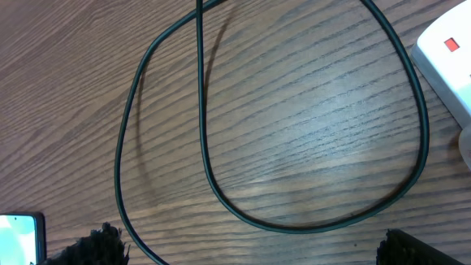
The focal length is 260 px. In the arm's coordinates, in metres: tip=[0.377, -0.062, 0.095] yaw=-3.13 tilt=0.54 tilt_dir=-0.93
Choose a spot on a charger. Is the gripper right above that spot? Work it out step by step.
Charger: pixel (466, 49)
Going straight down, the gripper lands at: (305, 193)
Gap right in the image ≈ 0.088 m
Gap up in the image ≈ 0.087 m
Image right, in the arm's axes = (cos(yaw), sin(yaw)) = (cos(-3.13), sin(-3.13)) = (-1.000, -0.012)
Image up, in the arm's axes = (-sin(yaw), cos(yaw)) = (0.012, -1.000)
Move = gap right × image right + gap up × image up = 0.088 × (-1.000, -0.012) + 0.087 × (0.012, -1.000) = (-0.087, -0.088) m
Goal = tip + move = (0.377, -0.062) + (-0.087, -0.088) = (0.290, -0.150) m
Length of the move = √((-0.087)² + (-0.088)²) = 0.124 m
Lined up (within 0.02 m)? 0.124 ≥ 0.02, so no
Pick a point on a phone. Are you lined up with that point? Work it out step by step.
Phone: pixel (22, 224)
Going straight down, the gripper lands at: (305, 193)
Gap right in the image ≈ -0.323 m
Gap up in the image ≈ -0.056 m
Image right, in the arm's axes = (cos(yaw), sin(yaw)) = (cos(-3.13), sin(-3.13)) = (-1.000, -0.012)
Image up, in the arm's axes = (-sin(yaw), cos(yaw)) = (0.012, -1.000)
Move = gap right × image right + gap up × image up = -0.323 × (-1.000, -0.012) + (-0.056) × (0.012, -1.000) = (0.322, 0.060) m
Goal = tip + move = (0.377, -0.062) + (0.322, 0.060) = (0.699, -0.002) m
Length of the move = √(0.322² + 0.060²) = 0.328 m
Lined up (within 0.02 m)? 0.328 ≥ 0.02, so no
